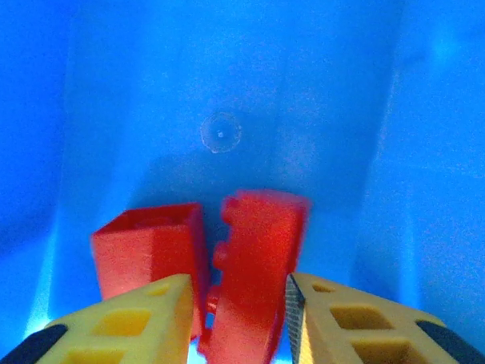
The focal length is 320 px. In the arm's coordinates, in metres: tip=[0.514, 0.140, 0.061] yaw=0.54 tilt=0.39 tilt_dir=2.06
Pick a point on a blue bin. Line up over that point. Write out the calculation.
Blue bin: at (136, 93)
Spot straight below the gripper: (239, 283)
Offset right in the image ~ -0.040 m
Offset up in the image ~ 0.065 m
Image right, in the arm's axes = (cos(yaw), sin(yaw)) = (cos(0.54), sin(0.54)) = (0.858, 0.514)
Image up, in the arm's axes = (-sin(yaw), cos(yaw)) = (-0.514, 0.858)
Move = offset right * image right + offset up * image up = -0.040 * (0.858, 0.514) + 0.065 * (-0.514, 0.858) = (-0.068, 0.035) m
New position = tip + move = (0.514, 0.140) + (-0.068, 0.035) = (0.446, 0.175) m
Length of the move = sqrt((-0.068)**2 + 0.035**2) = 0.076 m
Already lined up (within 0.02 m)? 0.076 >= 0.02, so no
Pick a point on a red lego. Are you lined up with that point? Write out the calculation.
Red lego: at (150, 244)
Spot straight below the gripper: (239, 283)
Offset right in the image ~ -0.027 m
Offset up in the image ~ 0.013 m
Image right, in the arm's axes = (cos(yaw), sin(yaw)) = (cos(0.54), sin(0.54)) = (0.858, 0.514)
Image up, in the arm's axes = (-sin(yaw), cos(yaw)) = (-0.514, 0.858)
Move = offset right * image right + offset up * image up = -0.027 * (0.858, 0.514) + 0.013 * (-0.514, 0.858) = (-0.030, -0.003) m
New position = tip + move = (0.514, 0.140) + (-0.030, -0.003) = (0.484, 0.137) m
Length of the move = sqrt((-0.030)**2 + (-0.003)**2) = 0.030 m
Lined up (within 0.02 m)? 0.030 >= 0.02, so no
